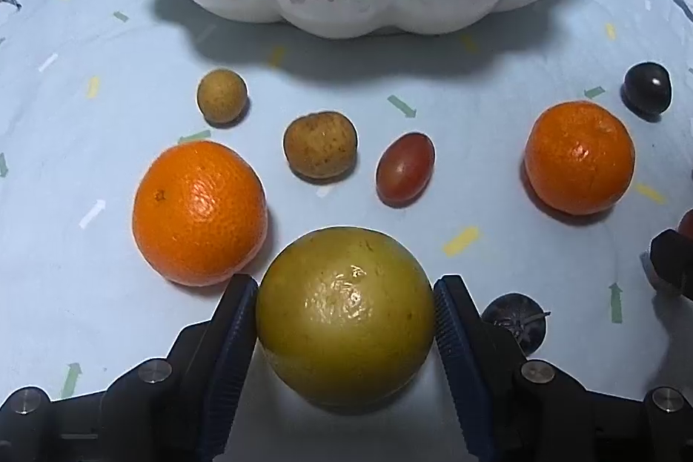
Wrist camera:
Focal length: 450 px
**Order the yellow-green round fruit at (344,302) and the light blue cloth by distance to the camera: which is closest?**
The yellow-green round fruit.

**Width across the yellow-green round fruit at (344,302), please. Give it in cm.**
4.2 centimetres.

